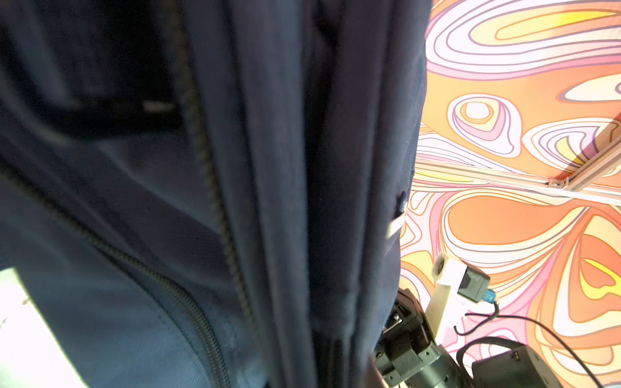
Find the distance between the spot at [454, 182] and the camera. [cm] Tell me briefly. I'd estimate 78.1 centimeters.
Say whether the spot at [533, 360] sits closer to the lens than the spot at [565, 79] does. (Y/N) Y
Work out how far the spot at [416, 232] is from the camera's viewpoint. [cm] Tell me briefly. I'd estimate 77.1 centimeters.
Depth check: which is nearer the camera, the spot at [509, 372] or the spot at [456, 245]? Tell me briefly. Closer: the spot at [509, 372]
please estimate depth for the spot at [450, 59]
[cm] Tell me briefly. The camera is 47.0 centimeters from the spot at [450, 59].
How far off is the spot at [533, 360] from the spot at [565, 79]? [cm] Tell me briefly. They're about 49.6 centimeters apart.
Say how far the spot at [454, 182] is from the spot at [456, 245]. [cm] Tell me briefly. About 21.6 centimeters apart.
